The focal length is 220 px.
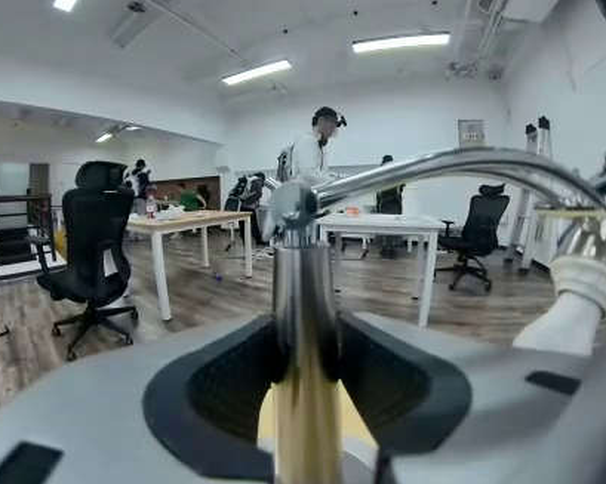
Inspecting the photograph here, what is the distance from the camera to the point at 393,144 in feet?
11.510

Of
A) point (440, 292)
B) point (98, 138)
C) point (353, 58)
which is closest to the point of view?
point (440, 292)

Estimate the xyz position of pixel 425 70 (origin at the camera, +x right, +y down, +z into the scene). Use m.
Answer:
(2.183, -2.923, 2.896)

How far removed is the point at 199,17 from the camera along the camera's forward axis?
77.60 inches

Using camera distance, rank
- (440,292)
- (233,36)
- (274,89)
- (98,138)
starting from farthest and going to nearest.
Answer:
(98,138) > (274,89) > (233,36) > (440,292)

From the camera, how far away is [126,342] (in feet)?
4.017

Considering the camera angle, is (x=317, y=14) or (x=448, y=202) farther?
(x=448, y=202)

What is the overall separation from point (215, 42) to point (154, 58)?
1.682 m

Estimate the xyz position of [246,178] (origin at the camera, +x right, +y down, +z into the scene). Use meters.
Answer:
(-0.951, -1.054, 3.580)

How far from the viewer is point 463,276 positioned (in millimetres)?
2334

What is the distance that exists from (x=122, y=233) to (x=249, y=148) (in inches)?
152.28

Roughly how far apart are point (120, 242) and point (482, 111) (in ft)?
16.538

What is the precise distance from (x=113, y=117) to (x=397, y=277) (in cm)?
459.2

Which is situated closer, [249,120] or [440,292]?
[440,292]

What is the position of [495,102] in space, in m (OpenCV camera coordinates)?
(3.354, -2.255, 2.649)

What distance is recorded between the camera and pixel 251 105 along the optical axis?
14.238 feet

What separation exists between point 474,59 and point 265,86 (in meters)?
3.905

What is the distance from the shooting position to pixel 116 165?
1.009 metres

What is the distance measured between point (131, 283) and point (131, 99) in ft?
9.439

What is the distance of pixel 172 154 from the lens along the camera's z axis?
5.319 meters

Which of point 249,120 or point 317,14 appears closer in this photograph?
point 317,14

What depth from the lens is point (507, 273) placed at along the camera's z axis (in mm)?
2220

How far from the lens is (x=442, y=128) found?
10.240 feet
